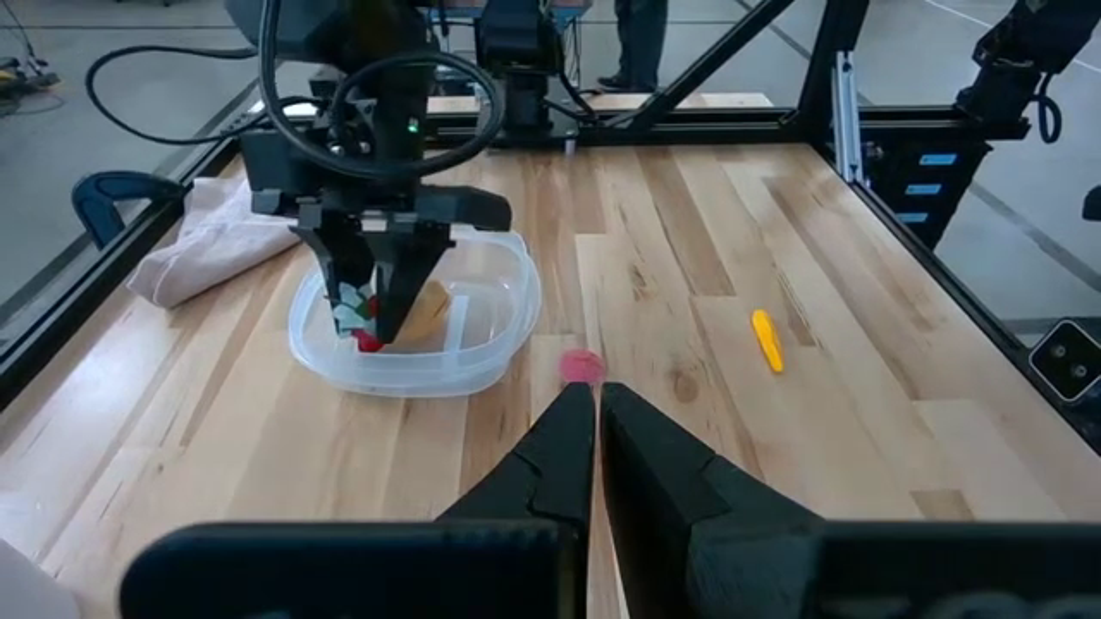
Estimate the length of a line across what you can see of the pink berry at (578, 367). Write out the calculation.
Actual size ≈ 3.2 cm
Edge pixels: (559, 367), (602, 367)
Size in pixels = 602 - 559 = 43 px
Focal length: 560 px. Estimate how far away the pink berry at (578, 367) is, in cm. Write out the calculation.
Depth = focal length · actual size / size in pixels = 560 · 3.2 / 43 = 41.7 cm
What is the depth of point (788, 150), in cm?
69.7
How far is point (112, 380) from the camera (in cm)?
39.9
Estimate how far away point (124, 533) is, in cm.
31.3
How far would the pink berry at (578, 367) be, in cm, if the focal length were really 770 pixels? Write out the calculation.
Depth = focal length · actual size / size in pixels = 770 · 3.2 / 43 = 57.3 cm
